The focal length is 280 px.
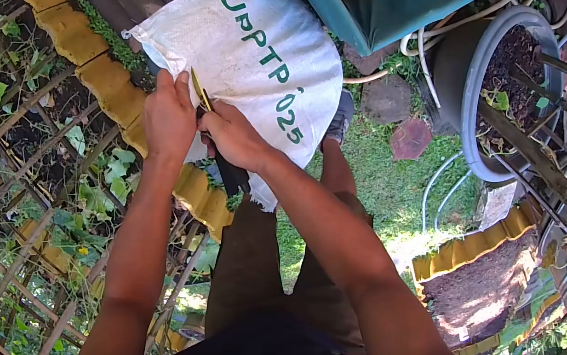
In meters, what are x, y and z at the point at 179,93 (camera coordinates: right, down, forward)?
(-0.141, -0.114, 0.354)

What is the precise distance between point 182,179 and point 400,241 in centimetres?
125.6

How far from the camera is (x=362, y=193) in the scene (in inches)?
52.17

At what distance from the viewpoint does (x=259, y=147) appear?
367mm

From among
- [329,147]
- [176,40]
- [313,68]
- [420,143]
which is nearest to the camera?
[176,40]

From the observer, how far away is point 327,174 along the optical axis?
0.871 meters

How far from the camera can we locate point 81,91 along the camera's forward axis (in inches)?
36.83

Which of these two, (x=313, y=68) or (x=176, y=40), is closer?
(x=176, y=40)

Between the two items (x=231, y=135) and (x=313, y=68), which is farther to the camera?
(x=313, y=68)

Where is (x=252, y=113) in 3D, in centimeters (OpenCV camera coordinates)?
(-5.6, -11.8, 50.9)

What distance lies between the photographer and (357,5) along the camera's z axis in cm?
51.8

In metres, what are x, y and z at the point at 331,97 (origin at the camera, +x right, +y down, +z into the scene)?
(0.123, -0.194, 0.672)

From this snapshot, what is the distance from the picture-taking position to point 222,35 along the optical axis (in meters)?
0.404

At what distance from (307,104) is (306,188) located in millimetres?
305

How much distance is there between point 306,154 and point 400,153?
0.658 m

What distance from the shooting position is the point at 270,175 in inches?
14.73

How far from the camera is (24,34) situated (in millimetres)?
756

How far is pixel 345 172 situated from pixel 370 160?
0.376 meters

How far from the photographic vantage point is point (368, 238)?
1.113ft

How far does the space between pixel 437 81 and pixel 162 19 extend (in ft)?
2.699

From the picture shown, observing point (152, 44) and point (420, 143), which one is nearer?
point (152, 44)

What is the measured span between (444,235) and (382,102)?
1058 millimetres

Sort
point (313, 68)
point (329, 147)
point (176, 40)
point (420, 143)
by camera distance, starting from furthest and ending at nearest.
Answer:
point (420, 143)
point (329, 147)
point (313, 68)
point (176, 40)
